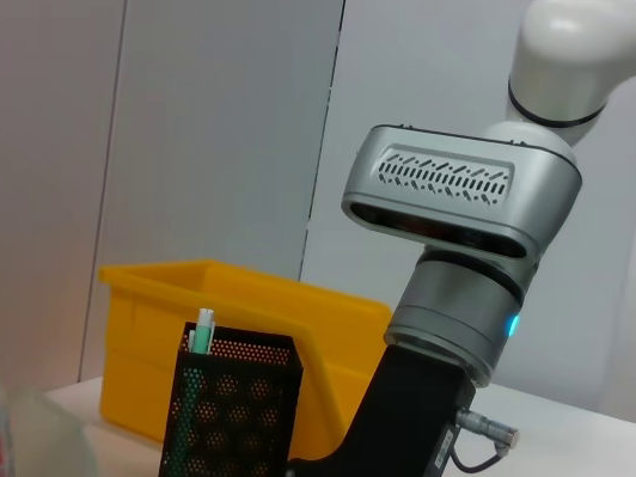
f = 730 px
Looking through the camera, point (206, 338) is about 446mm away.
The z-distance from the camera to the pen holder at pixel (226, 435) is 410mm.
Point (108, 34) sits 595mm from the camera.
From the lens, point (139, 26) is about 627mm away.
